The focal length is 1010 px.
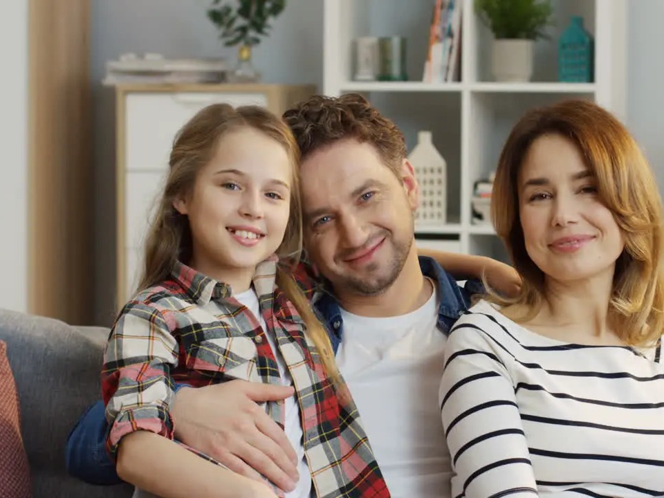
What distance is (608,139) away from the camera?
1.37m

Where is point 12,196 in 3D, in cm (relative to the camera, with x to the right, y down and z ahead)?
(-105, -17, 335)

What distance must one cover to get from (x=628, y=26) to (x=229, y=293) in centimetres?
259

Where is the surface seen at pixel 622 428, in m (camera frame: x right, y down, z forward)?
(0.37, 0.23, 1.28)

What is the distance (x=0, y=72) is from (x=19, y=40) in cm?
14

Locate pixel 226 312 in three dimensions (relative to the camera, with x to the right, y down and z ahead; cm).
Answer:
(-15, 9, 142)

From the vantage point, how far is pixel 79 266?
3.88 m

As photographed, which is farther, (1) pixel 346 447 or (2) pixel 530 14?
(2) pixel 530 14

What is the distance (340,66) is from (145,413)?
87.5 inches

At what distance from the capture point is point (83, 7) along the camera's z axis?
151 inches

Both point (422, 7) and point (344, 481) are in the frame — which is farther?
point (422, 7)

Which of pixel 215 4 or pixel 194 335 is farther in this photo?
pixel 215 4

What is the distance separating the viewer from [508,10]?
3.26 meters

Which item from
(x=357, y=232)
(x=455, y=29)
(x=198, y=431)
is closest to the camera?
(x=198, y=431)

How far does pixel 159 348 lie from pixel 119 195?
2260 mm

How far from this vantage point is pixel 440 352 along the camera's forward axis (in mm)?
1524

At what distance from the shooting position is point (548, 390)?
1.31 metres

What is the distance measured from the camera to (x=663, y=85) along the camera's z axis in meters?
3.53

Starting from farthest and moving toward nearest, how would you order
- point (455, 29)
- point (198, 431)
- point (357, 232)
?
point (455, 29), point (357, 232), point (198, 431)

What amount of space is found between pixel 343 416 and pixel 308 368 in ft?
0.28

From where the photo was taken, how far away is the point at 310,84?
3.74 metres

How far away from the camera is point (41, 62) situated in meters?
3.46

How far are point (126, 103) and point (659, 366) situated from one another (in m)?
2.46
